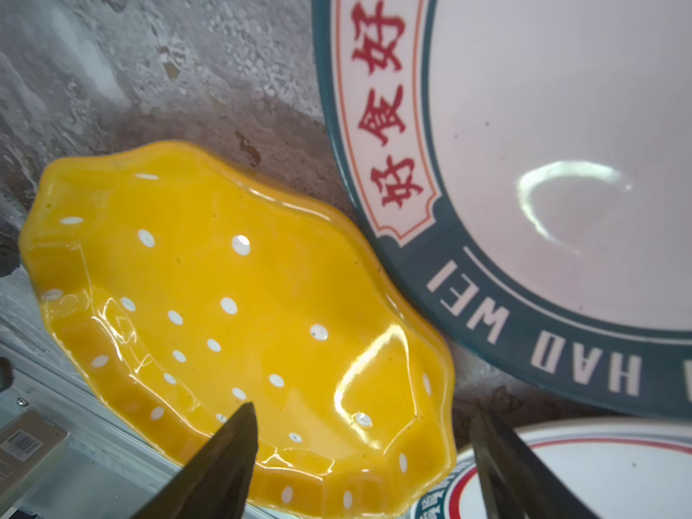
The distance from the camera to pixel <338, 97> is 7.0 centimetres.
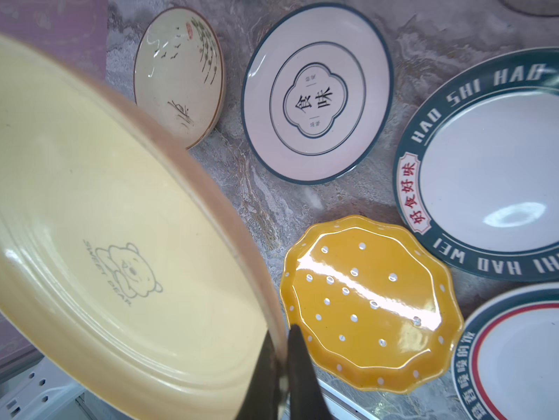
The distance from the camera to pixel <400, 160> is 23.6 centimetres.
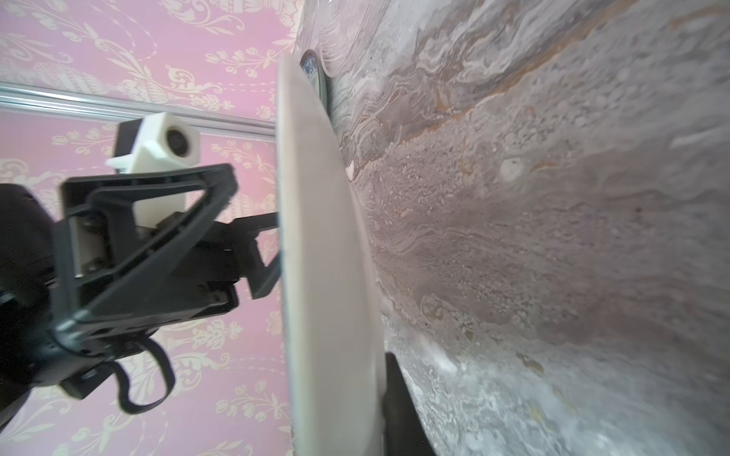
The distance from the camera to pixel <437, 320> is 16.5 centimetres.
